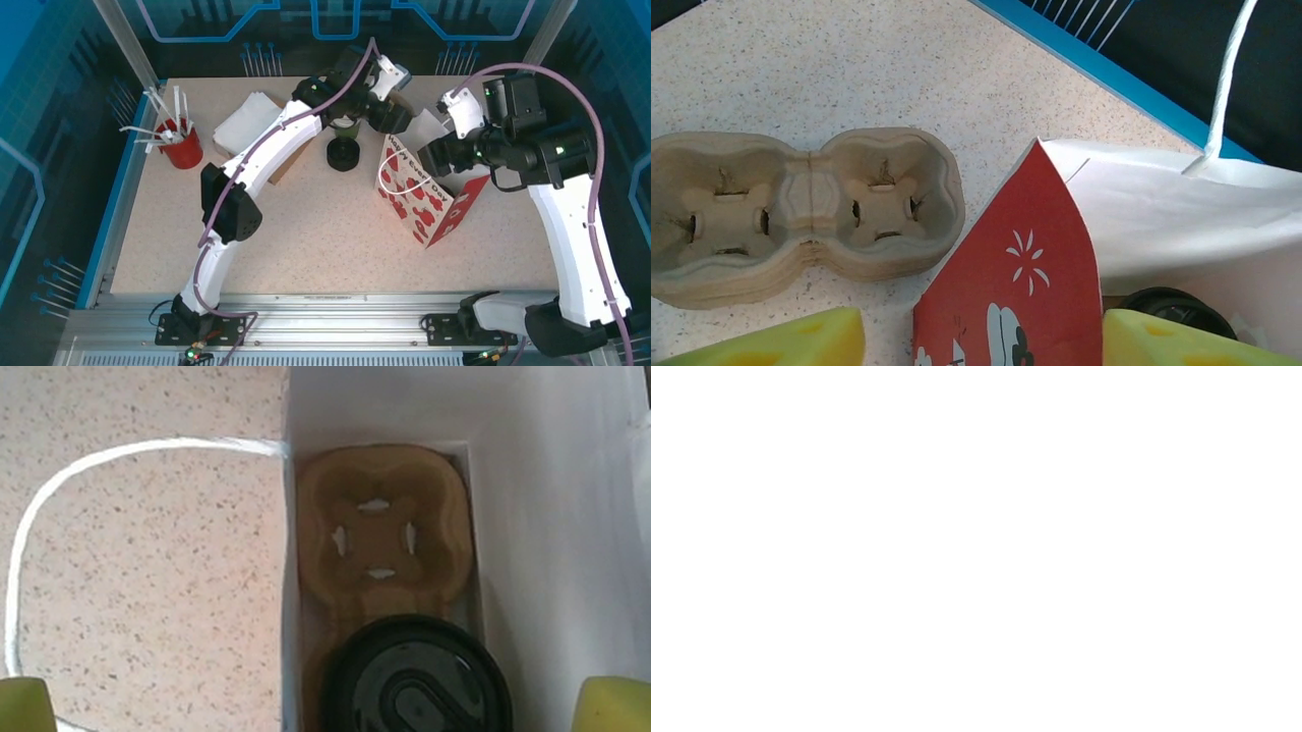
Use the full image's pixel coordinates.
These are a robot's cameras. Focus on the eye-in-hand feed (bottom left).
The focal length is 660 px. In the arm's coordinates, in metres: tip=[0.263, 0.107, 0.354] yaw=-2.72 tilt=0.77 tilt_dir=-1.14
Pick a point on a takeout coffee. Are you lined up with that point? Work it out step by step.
Takeout coffee: at (417, 712)
Where the gripper would land, going straight down: (317, 685)
Offset right in the image ~ 0.044 m
Offset up in the image ~ -0.011 m
Image right, in the arm's axes = (cos(yaw), sin(yaw)) = (cos(-2.72), sin(-2.72)) = (-0.912, -0.409)
Image up, in the arm's axes = (-sin(yaw), cos(yaw)) = (0.409, -0.912)
Move = offset right * image right + offset up * image up = 0.044 * (-0.912, -0.409) + (-0.011) * (0.409, -0.912) = (-0.045, -0.008) m
Target = tip + move = (0.263, 0.107) + (-0.045, -0.008) = (0.218, 0.099) m
Length of the move = sqrt((-0.045)**2 + (-0.008)**2) = 0.046 m
Lined up (within 0.02 m)? 0.046 >= 0.02, so no
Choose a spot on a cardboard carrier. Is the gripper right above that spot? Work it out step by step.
Cardboard carrier: at (377, 512)
Where the gripper would land, going straight down: (317, 685)
Offset right in the image ~ 0.042 m
Offset up in the image ~ 0.109 m
Image right, in the arm's axes = (cos(yaw), sin(yaw)) = (cos(-2.72), sin(-2.72)) = (-0.912, -0.409)
Image up, in the arm's axes = (-sin(yaw), cos(yaw)) = (0.409, -0.912)
Move = offset right * image right + offset up * image up = 0.042 * (-0.912, -0.409) + 0.109 * (0.409, -0.912) = (0.006, -0.117) m
Target = tip + move = (0.263, 0.107) + (0.006, -0.117) = (0.269, -0.010) m
Length of the move = sqrt(0.006**2 + (-0.117)**2) = 0.117 m
Lined up (within 0.02 m)? 0.117 >= 0.02, so no
